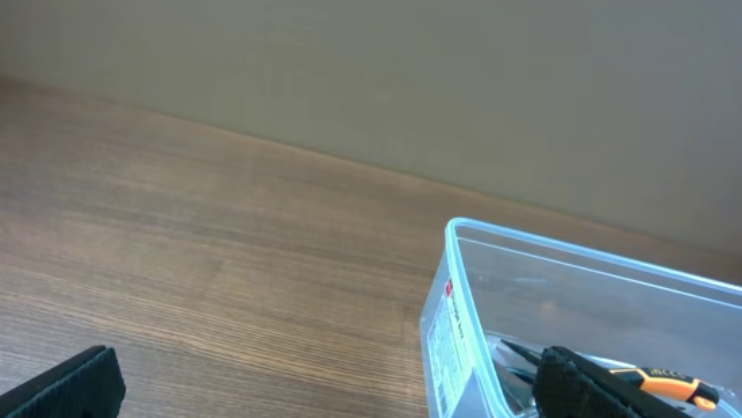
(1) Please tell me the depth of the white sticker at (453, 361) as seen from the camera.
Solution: roughly 253 mm
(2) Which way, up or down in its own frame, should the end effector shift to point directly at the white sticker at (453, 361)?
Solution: down
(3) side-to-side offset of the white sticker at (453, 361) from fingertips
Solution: 70 mm right
